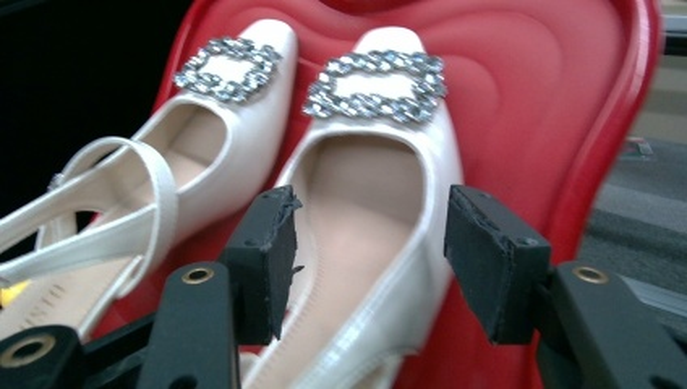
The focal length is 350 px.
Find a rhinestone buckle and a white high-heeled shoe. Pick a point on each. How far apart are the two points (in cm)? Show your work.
Rhinestone buckle: pixel (193, 80), depth ~ 18.4 cm
White high-heeled shoe: pixel (206, 143), depth ~ 20.8 cm
Offset across the image ~ 3.0 cm
Depth offset = 20.8 - 18.4 = 2.4 cm
Distance = sqrt(offset across the image**2 + depth offset**2) = sqrt(3.0**2 + 2.4**2) = 3.8 cm
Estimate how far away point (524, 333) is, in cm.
7.6
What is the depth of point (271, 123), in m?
0.185
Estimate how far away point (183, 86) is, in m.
0.186
